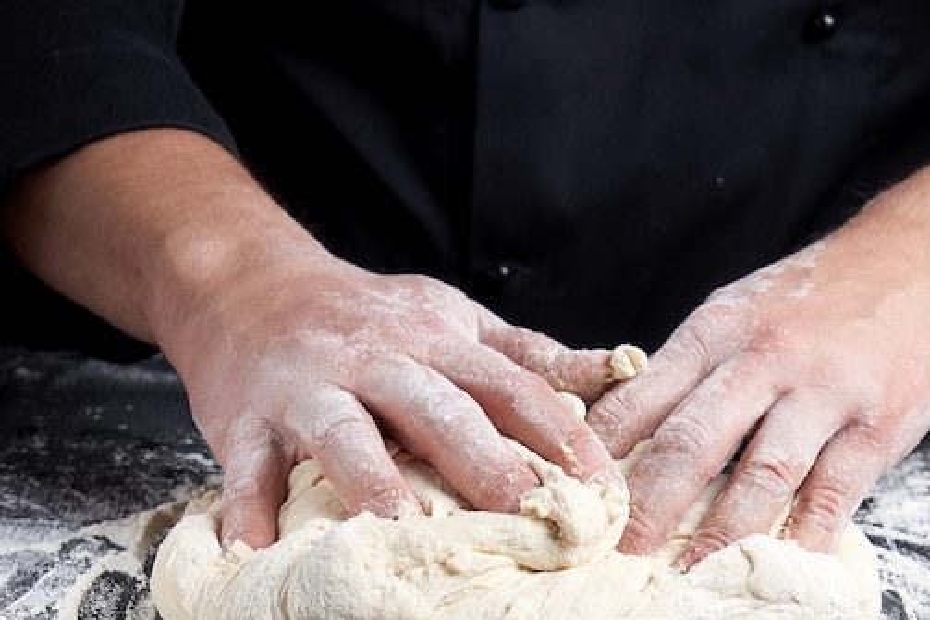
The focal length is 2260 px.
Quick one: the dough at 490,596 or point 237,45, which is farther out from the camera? point 237,45
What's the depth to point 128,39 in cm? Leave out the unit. 108.9
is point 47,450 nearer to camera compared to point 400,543 No
